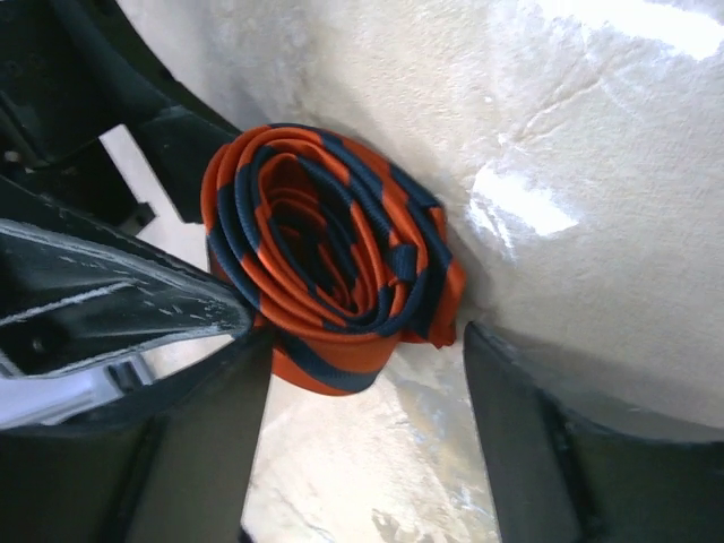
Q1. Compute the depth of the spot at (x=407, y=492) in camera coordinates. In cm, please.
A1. Its depth is about 20 cm.

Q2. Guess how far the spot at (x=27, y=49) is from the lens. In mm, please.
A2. 155 mm.

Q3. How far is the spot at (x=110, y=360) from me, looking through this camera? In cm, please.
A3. The depth is 14 cm.

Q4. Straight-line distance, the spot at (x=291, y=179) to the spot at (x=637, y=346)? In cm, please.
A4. I'd say 12 cm.

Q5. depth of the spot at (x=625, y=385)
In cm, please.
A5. Maybe 12 cm.

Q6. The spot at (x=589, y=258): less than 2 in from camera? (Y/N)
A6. N.

